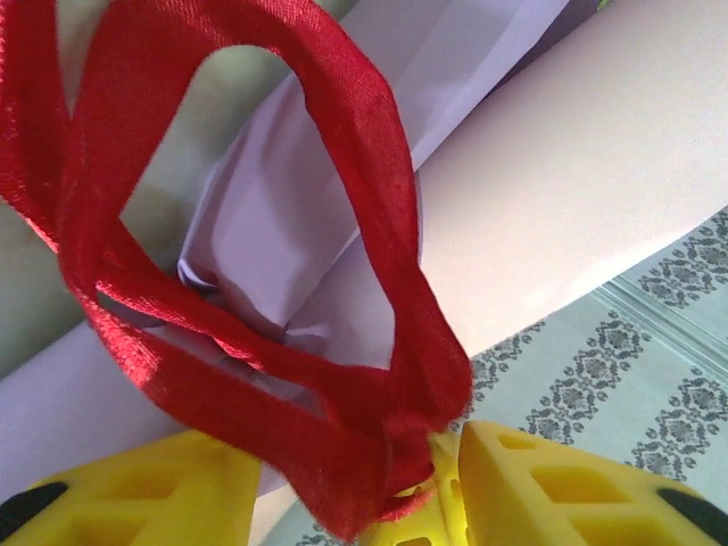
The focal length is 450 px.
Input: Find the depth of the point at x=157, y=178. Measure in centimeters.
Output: 10.7 centimeters.
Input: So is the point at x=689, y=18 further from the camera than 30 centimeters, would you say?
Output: Nope.
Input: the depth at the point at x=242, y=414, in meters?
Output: 0.074 meters.
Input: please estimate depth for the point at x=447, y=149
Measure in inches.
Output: 4.3 inches.
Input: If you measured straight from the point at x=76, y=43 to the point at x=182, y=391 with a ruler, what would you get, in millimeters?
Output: 63 millimeters.
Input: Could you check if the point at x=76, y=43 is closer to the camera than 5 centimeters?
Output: Nope.
